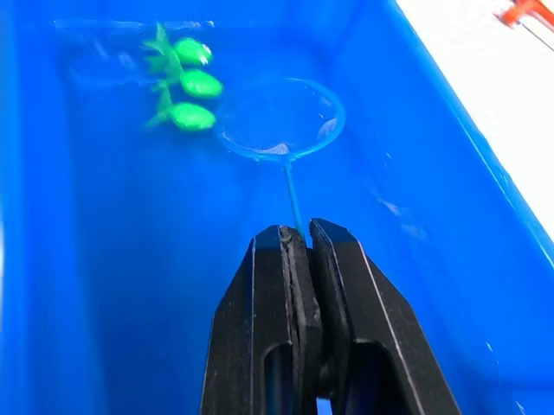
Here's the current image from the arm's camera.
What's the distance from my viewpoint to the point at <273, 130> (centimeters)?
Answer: About 18.4 cm from the camera.
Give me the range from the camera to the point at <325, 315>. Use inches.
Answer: 2.6 in.
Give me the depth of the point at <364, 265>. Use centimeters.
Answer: It's roughly 6.8 cm from the lens.
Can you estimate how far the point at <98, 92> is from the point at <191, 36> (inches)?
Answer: About 2.7 in.
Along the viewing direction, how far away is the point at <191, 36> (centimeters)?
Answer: The point at <191, 36> sits about 21.4 cm away.
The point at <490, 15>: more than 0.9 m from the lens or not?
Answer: no
